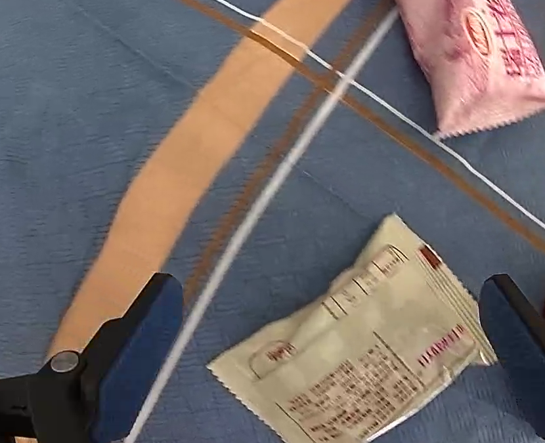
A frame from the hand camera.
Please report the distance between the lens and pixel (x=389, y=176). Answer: 14.7 cm
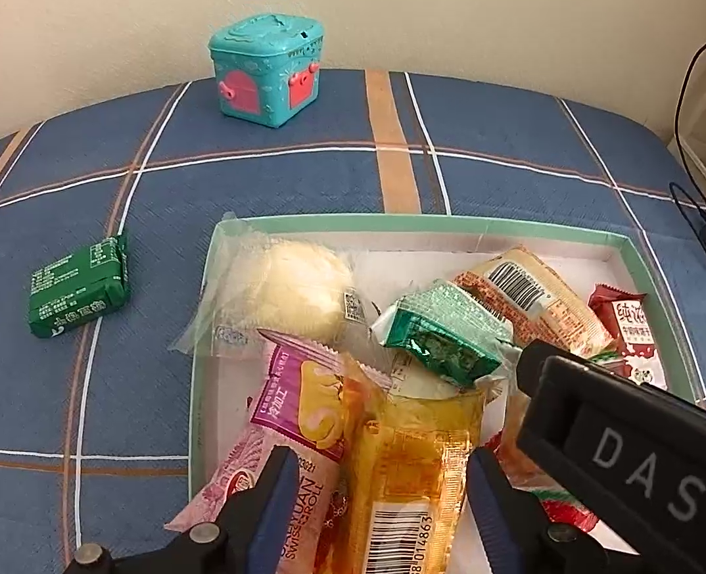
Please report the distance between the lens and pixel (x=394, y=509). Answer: 12.2 cm
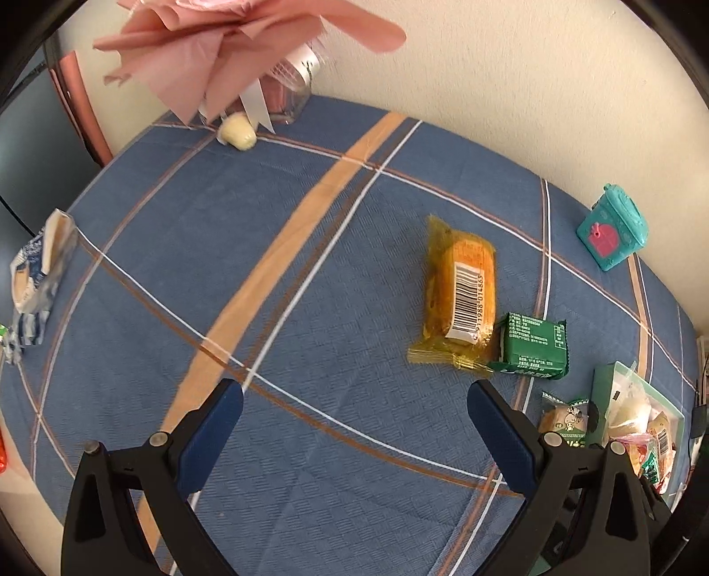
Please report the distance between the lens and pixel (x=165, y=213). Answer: 22.6 cm
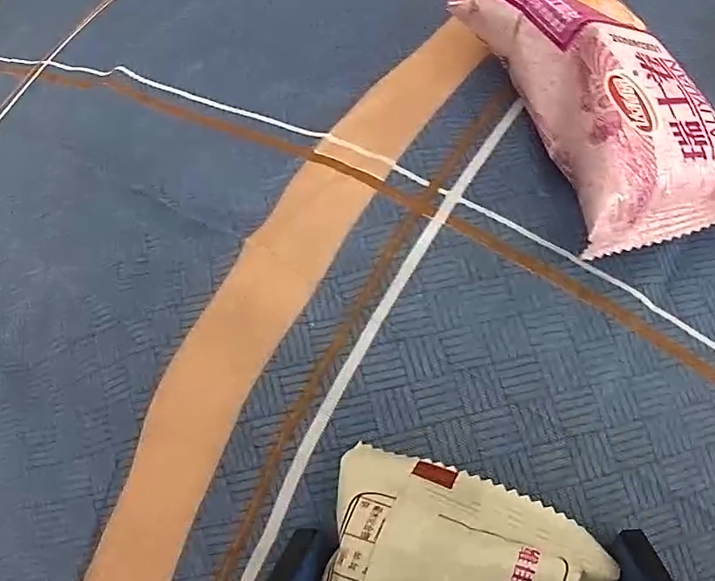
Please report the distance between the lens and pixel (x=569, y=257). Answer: 13.5 cm
